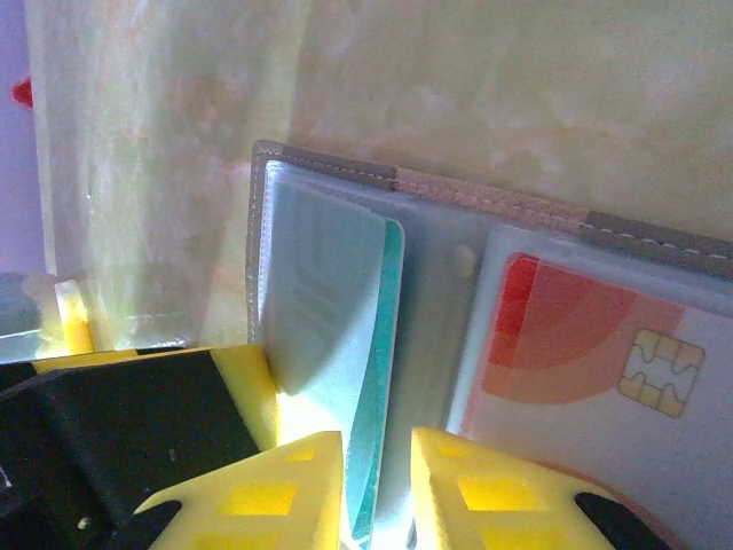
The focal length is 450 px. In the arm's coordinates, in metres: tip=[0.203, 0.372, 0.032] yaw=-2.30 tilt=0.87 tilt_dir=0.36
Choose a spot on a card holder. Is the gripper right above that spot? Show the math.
Card holder: at (434, 332)
Spot straight below the gripper: (429, 427)
Error right in the picture ≈ 0.003 m
Error up in the picture ≈ 0.023 m
Picture right, in the arm's axes = (cos(yaw), sin(yaw)) = (cos(-2.30), sin(-2.30)) = (-0.666, -0.746)
Picture up, in the arm's axes = (-sin(yaw), cos(yaw)) = (0.746, -0.666)
Move = error right × picture right + error up × picture up = 0.003 × (-0.666, -0.746) + 0.023 × (0.746, -0.666) = (0.015, -0.018) m
New position = tip + move = (0.203, 0.372) + (0.015, -0.018) = (0.218, 0.354) m
Length of the move = √(0.015² + (-0.018)²) = 0.023 m
Lined up (within 0.02 m)? 0.023 ≥ 0.02, so no
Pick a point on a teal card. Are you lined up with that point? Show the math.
Teal card: at (389, 332)
Spot straight below the gripper: (429, 427)
Error right in the picture ≈ -0.008 m
Error up in the picture ≈ 0.022 m
Picture right, in the arm's axes = (cos(yaw), sin(yaw)) = (cos(-2.30), sin(-2.30)) = (-0.666, -0.746)
Picture up, in the arm's axes = (-sin(yaw), cos(yaw)) = (0.746, -0.666)
Move = error right × picture right + error up × picture up = -0.008 × (-0.666, -0.746) + 0.022 × (0.746, -0.666) = (0.022, -0.009) m
New position = tip + move = (0.203, 0.372) + (0.022, -0.009) = (0.225, 0.363) m
Length of the move = √(0.022² + (-0.009)²) = 0.024 m
Lined up (within 0.02 m)? 0.024 ≥ 0.02, so no
